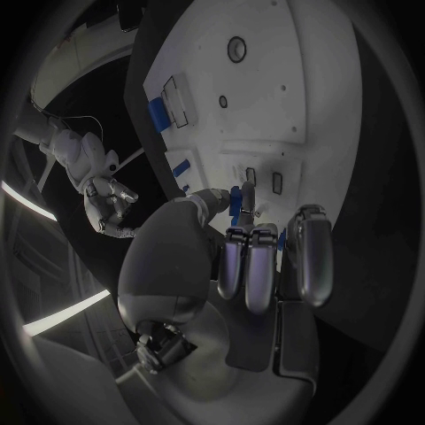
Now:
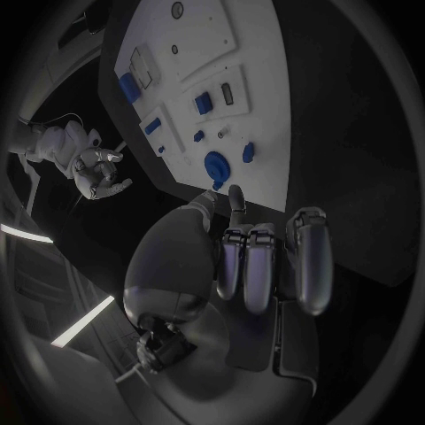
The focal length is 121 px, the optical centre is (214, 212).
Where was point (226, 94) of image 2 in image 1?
[275, 182]
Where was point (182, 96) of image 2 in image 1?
[222, 157]
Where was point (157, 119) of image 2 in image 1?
[186, 161]
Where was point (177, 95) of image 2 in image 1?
[215, 149]
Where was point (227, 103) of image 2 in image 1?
[274, 190]
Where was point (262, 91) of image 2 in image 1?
[314, 195]
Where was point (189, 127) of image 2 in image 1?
[221, 184]
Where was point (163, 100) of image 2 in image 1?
[196, 145]
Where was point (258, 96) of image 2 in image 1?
[309, 197]
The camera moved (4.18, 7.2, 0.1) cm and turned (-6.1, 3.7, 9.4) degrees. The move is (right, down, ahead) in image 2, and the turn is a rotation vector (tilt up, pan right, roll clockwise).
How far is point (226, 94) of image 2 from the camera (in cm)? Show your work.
Match in image 1: (275, 182)
Lens distortion: too large to triangulate
Depth ≈ 13.0 cm
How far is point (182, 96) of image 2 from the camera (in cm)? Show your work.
Match in image 1: (222, 157)
Lens distortion: too large to triangulate
Depth ≈ 16.4 cm
